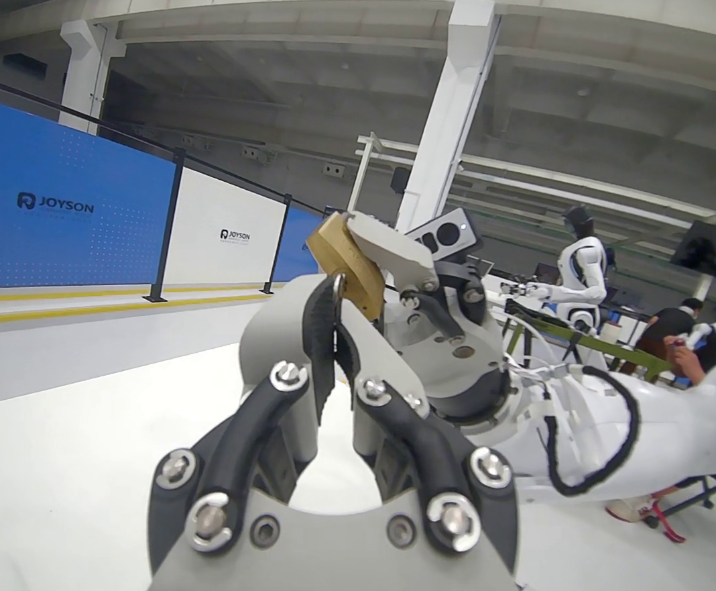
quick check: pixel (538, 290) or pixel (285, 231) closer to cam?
pixel (538, 290)
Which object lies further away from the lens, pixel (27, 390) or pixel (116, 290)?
pixel (116, 290)
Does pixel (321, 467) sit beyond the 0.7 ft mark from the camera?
yes
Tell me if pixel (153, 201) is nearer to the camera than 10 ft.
yes
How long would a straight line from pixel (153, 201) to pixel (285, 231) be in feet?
about 5 ft
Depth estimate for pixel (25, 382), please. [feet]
about 4 ft
